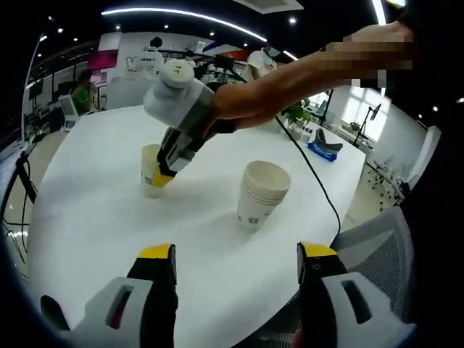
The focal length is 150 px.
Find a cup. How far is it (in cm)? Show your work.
Pixel: (263, 177)
Opposite edges: (241, 192), (280, 202)
Size in the image = √((280 − 241)² + (202 − 192)²) = 40 px
Physical size ≈ 6.2 cm
Depth = focal length × physical size ÷ size in the image = 150 × 6.2 ÷ 40 = 23.2 cm
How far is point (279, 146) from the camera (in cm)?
66.8
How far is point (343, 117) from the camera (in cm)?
388.7
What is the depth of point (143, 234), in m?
0.21
